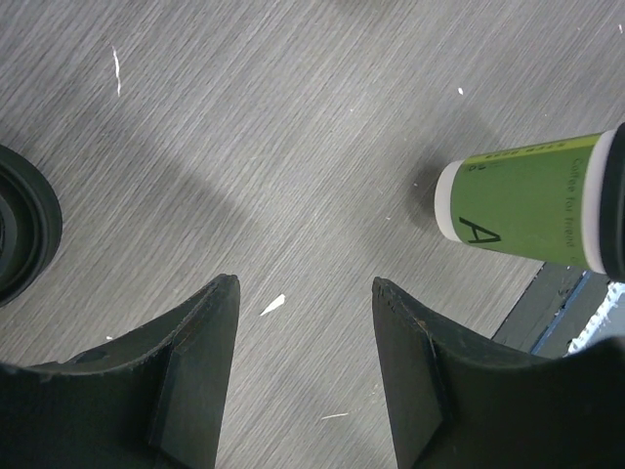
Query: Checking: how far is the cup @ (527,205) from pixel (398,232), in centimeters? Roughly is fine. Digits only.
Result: 10
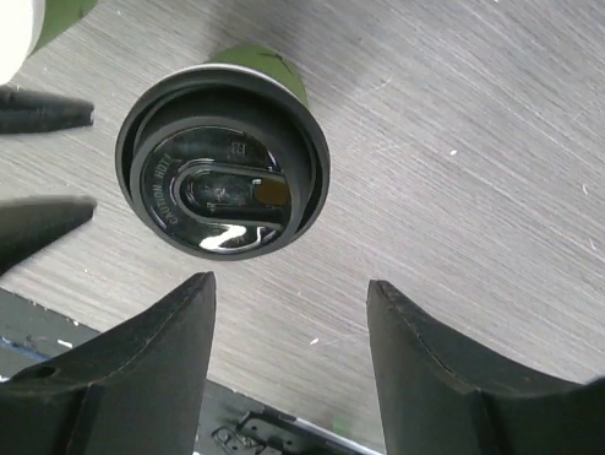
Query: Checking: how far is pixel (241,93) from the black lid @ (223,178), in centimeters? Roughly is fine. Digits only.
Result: 3
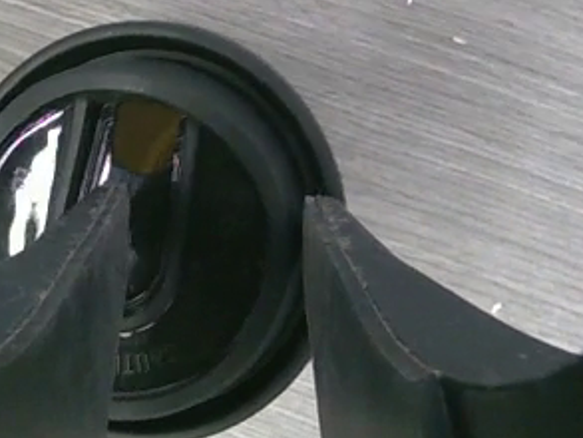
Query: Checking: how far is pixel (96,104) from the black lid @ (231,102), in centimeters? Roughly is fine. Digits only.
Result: 3
